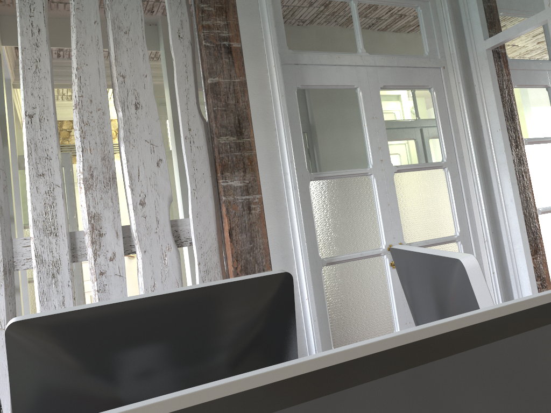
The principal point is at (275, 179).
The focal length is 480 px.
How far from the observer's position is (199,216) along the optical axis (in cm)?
203

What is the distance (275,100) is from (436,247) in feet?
3.88

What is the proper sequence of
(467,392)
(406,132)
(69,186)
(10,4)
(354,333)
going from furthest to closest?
1. (69,186)
2. (10,4)
3. (406,132)
4. (354,333)
5. (467,392)

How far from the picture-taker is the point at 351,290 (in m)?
2.30

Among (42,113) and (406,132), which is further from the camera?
(406,132)

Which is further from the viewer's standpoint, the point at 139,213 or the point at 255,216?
the point at 255,216

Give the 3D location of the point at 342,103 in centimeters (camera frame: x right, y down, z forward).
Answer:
(34, -39, 245)

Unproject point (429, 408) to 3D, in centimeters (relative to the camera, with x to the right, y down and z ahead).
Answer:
(10, 14, 30)

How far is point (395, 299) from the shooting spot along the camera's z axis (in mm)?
2379

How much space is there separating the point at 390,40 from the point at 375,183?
2.72 feet

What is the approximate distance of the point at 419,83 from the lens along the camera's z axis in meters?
2.66

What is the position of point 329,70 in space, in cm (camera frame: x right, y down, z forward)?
(28, -56, 243)

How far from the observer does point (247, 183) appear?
2.10m

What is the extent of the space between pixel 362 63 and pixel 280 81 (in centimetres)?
55

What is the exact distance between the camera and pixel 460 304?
0.75m

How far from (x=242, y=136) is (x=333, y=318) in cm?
95

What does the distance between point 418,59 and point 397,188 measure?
0.76 meters

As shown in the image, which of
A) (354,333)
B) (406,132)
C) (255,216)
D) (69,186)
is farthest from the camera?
(69,186)

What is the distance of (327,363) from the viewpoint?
0.93 feet

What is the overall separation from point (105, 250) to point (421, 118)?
5.87 feet

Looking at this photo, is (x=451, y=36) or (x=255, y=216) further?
(x=451, y=36)

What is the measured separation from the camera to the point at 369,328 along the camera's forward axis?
7.58ft

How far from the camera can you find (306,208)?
7.38 ft
